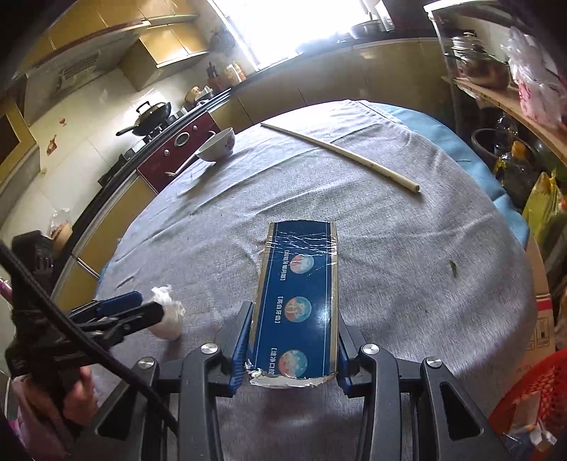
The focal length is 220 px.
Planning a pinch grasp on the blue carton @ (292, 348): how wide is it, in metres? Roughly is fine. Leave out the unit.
0.04

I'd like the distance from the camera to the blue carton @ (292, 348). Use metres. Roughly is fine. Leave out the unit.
0.08

